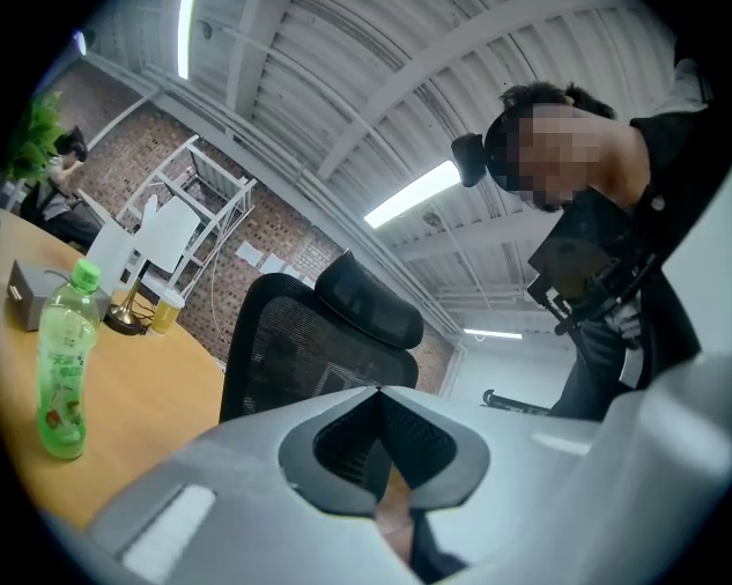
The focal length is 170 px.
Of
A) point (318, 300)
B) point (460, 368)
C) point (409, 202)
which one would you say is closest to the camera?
point (318, 300)

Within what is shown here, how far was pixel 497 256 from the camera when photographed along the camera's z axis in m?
2.021

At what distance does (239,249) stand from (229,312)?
79.2 centimetres

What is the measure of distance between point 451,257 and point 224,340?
331.1 cm

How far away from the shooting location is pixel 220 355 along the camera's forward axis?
1693 millimetres

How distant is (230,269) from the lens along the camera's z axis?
183.9cm

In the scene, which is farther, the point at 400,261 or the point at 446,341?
the point at 446,341

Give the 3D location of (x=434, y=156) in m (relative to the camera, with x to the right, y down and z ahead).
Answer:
(0.678, -1.382, 1.444)

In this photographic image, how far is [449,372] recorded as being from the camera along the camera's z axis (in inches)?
152.03

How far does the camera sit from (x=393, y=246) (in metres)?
3.006

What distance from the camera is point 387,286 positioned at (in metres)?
3.094

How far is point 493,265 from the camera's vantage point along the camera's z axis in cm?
219.1

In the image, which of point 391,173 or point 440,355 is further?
point 440,355

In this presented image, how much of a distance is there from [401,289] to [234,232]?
2.803 m

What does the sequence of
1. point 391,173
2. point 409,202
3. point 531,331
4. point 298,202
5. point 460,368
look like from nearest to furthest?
1. point 409,202
2. point 391,173
3. point 298,202
4. point 531,331
5. point 460,368

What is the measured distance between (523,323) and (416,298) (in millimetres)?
2309

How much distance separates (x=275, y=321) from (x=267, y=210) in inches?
95.38

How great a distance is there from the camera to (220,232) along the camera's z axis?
163.2 cm

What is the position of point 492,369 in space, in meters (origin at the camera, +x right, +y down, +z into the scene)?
(2.821, 1.723, 3.199)

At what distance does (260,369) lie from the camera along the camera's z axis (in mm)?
253

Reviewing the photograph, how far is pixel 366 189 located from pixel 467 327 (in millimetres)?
3967

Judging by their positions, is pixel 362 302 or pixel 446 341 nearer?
pixel 362 302

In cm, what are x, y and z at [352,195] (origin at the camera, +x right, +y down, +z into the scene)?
(-21.0, -142.7, 239.6)
